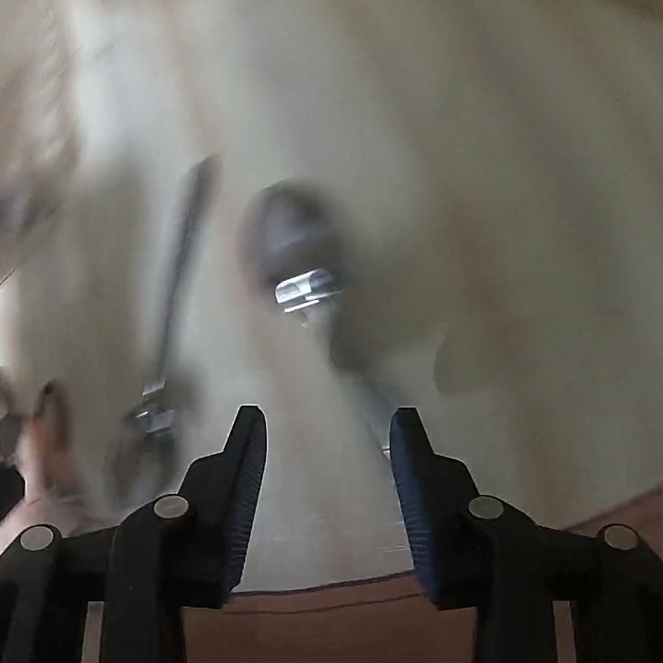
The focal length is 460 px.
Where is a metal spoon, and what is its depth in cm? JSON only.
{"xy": [294, 250], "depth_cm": 17.1}
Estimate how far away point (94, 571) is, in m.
0.064
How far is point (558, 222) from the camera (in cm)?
14.0
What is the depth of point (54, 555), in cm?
6.1
